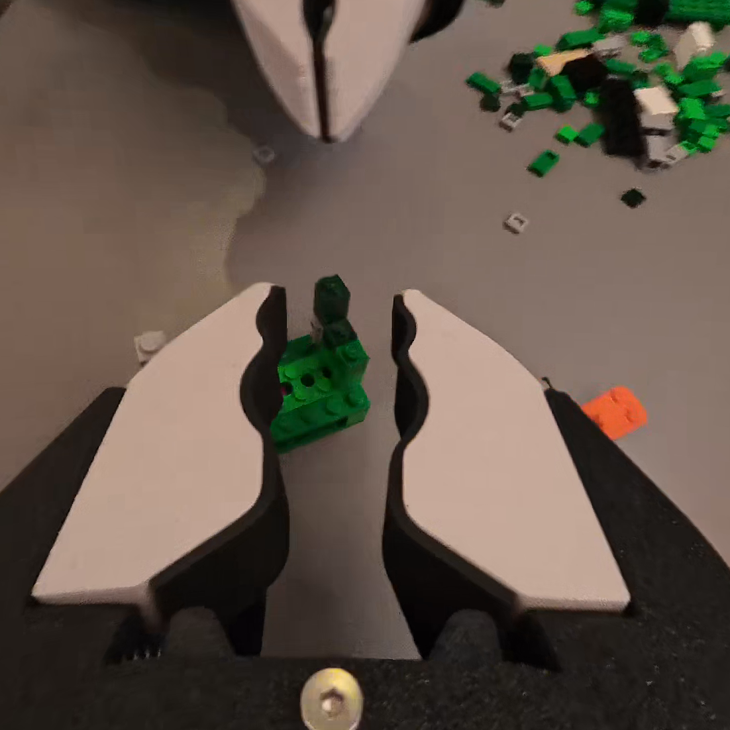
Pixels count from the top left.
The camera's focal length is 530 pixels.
Q: Which object lies further away from the lens, the point at (474, 496) or the point at (199, 147)?
A: point at (199, 147)
Q: Say which is nearer to the lens: the point at (248, 576) or the point at (170, 142).
A: point at (248, 576)
Q: Order the point at (136, 258) and the point at (23, 464) by distance to the camera: which is closest?
A: point at (23, 464)
Q: Estimate the true distance between the point at (136, 258) and the point at (248, 576). Measure in millimetres. Digits only.
A: 170
